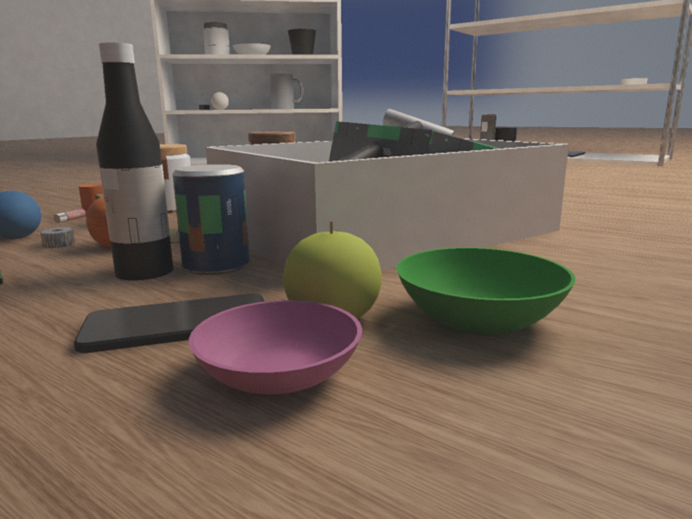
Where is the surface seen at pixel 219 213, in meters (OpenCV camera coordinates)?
(-0.131, -0.048, 0.525)

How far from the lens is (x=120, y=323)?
40.2 cm

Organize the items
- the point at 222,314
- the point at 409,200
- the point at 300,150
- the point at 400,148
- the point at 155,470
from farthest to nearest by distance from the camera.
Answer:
the point at 300,150 > the point at 400,148 > the point at 409,200 > the point at 222,314 > the point at 155,470

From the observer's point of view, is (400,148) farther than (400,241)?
Yes

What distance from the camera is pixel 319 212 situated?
492 mm

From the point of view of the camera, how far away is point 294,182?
1.691ft

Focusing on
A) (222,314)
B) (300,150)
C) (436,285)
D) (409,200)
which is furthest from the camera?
(300,150)

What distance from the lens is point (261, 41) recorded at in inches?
68.39

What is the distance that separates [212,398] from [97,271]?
326mm

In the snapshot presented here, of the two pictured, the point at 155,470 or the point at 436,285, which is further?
the point at 436,285

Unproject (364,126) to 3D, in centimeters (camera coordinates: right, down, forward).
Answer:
(2.5, -17.8, 68.1)

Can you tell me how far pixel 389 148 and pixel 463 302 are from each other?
332 mm

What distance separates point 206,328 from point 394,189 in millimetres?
270

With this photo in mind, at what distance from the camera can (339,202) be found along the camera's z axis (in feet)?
1.647

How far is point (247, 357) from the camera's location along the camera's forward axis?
0.352 meters

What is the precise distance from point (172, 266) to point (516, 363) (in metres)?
0.379

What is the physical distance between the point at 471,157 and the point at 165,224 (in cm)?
35.1

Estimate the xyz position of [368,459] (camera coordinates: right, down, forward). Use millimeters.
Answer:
(11, 100, 254)

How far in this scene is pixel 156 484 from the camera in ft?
0.784

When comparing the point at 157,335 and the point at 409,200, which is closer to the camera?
the point at 157,335

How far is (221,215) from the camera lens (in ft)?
1.727

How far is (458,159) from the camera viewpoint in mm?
580

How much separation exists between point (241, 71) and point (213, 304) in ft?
4.935
